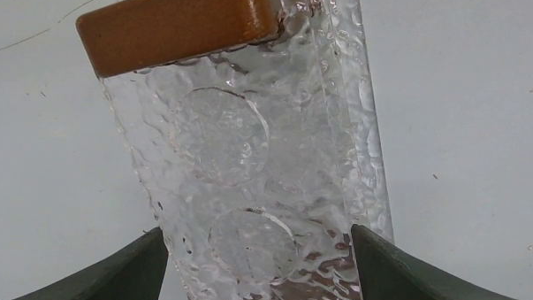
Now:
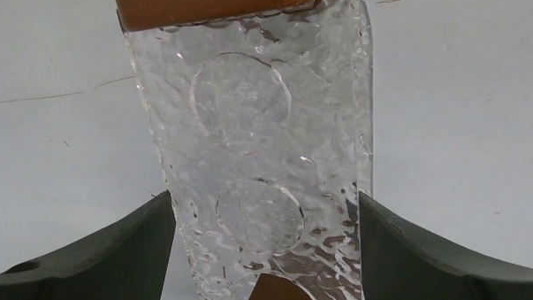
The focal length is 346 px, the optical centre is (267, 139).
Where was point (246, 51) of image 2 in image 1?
moved
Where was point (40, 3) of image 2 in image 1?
out of view
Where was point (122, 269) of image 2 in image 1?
on the gripper
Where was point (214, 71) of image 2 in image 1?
moved
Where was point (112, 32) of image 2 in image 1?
out of view
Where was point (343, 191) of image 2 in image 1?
moved
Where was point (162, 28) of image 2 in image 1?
moved
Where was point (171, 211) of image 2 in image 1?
on the gripper
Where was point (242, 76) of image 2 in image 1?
moved
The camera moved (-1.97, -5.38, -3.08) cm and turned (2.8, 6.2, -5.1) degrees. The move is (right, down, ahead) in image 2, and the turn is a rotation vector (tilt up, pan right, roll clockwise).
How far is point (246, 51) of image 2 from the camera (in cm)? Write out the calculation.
In image 1: it moved, so can't triangulate
Depth by eye ≈ 9.7 cm
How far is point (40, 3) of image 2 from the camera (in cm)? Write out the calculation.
In image 1: out of view, so can't triangulate
Depth by eye ≈ 20.0 cm
